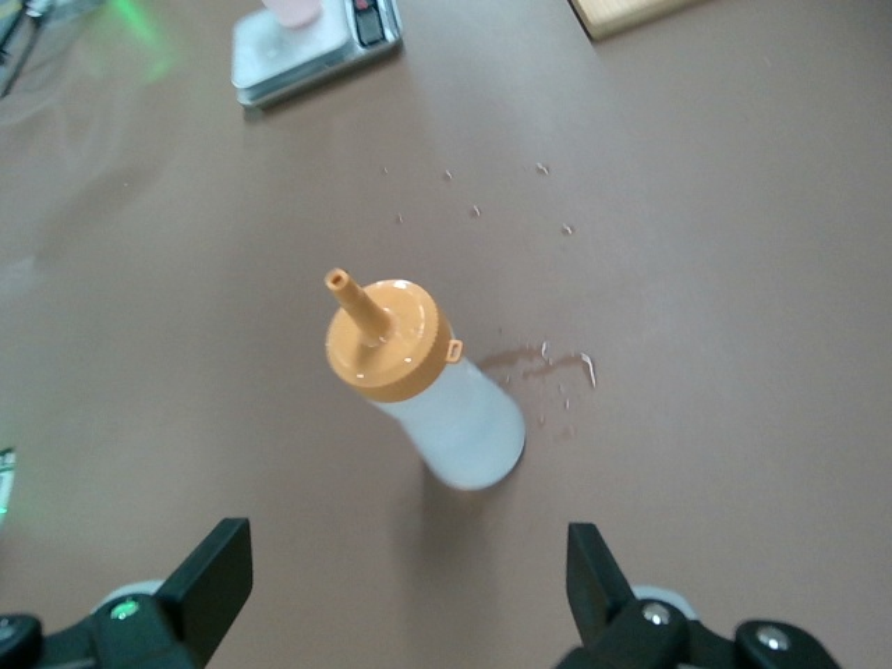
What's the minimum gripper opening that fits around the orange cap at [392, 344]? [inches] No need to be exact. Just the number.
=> 2
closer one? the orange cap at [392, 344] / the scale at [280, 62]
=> orange cap
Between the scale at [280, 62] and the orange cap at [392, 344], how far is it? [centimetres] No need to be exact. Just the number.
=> 51
